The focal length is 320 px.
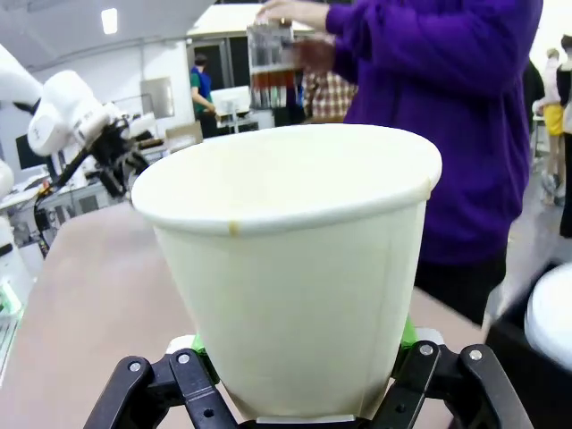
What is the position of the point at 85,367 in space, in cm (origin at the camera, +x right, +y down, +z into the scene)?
(-25.6, 18.6, 33.1)

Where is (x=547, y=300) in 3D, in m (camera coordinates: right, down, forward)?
(0.173, 0.052, 0.161)

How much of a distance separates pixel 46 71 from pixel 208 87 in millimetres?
3744

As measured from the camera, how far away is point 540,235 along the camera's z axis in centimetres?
215.6

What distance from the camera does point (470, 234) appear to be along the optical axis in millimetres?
454

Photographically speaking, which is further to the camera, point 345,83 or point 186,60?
point 186,60

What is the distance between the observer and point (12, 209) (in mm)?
1736

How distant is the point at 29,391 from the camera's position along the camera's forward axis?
279mm

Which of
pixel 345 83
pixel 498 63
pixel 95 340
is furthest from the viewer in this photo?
pixel 345 83

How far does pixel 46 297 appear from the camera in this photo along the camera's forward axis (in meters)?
0.48

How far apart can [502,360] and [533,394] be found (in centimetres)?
3.3

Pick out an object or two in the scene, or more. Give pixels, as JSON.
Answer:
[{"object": "cup", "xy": [296, 258]}]

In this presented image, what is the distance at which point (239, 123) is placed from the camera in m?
5.28

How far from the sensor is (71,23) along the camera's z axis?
3.41 m

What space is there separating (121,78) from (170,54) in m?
1.10

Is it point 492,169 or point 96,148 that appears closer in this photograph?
point 492,169

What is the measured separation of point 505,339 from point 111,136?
66.8 centimetres

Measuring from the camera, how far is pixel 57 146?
21.94 inches
